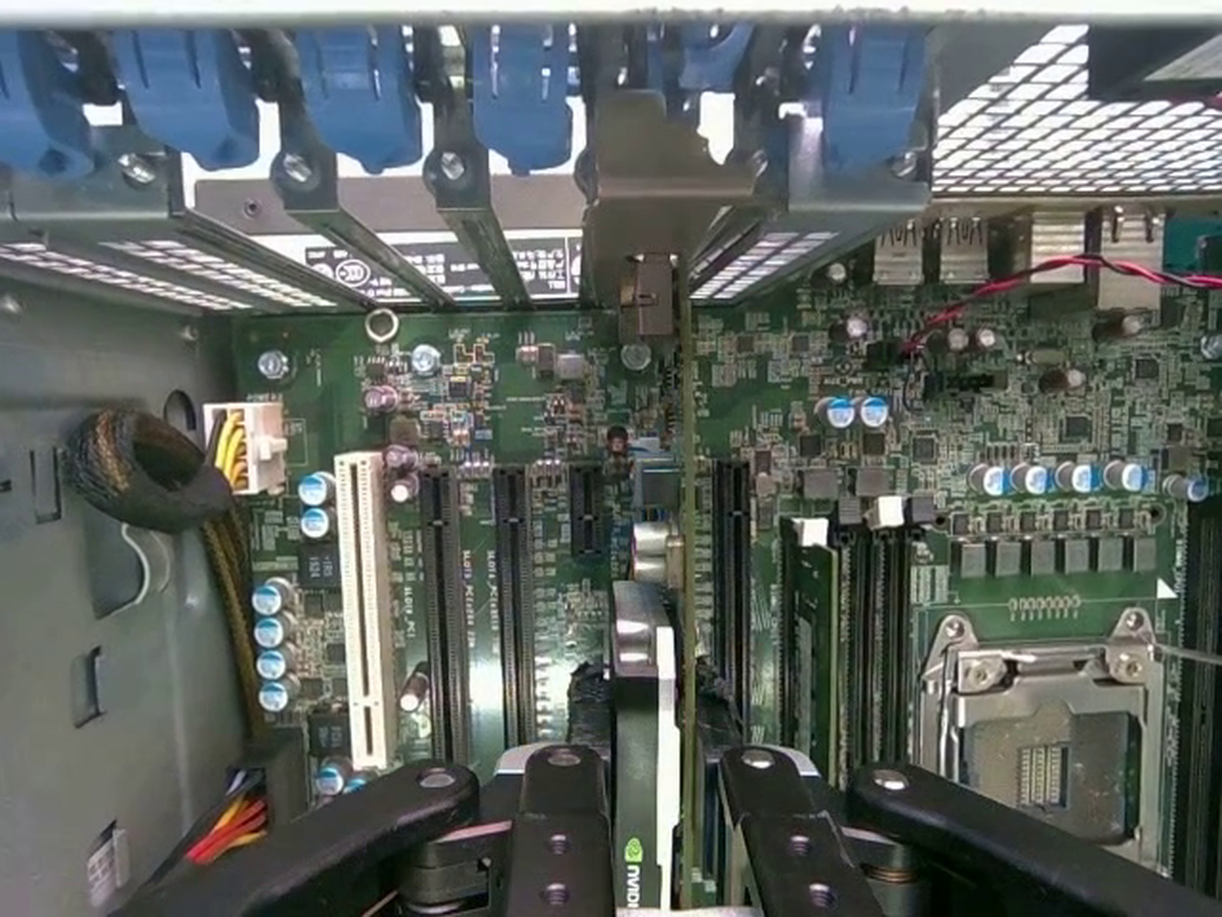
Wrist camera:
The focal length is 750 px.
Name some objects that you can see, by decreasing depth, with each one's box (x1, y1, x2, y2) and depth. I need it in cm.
- metal CPU socket: [916, 608, 1165, 865], 22.4 cm
- green motherboard: [235, 281, 1220, 869], 20.0 cm
- white expansion slot: [334, 453, 397, 770], 19.7 cm
- white power connector: [204, 401, 288, 495], 19.1 cm
- black cable bundle: [65, 409, 263, 732], 14.8 cm
- blue plastic clip: [680, 23, 754, 92], 9.2 cm
- blue plastic clip: [472, 25, 573, 174], 8.9 cm
- blue plastic clip: [815, 25, 926, 172], 8.9 cm
- blue plastic clip: [294, 27, 422, 174], 8.5 cm
- blue plastic clip: [113, 29, 260, 170], 8.4 cm

